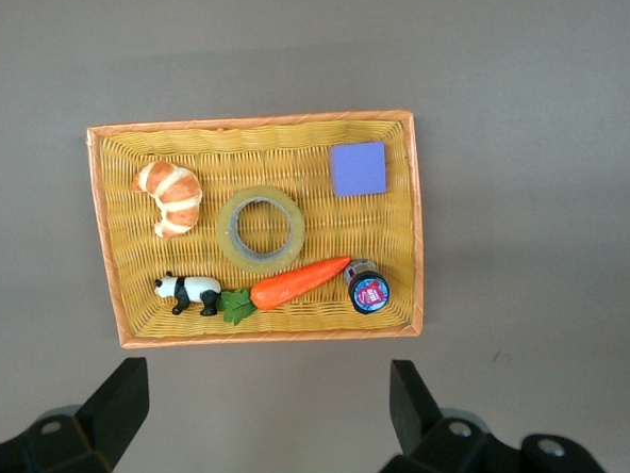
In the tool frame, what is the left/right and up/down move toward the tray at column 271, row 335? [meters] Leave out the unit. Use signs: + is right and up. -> [-0.020, -0.106]
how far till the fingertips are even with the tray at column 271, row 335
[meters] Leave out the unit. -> 0.356
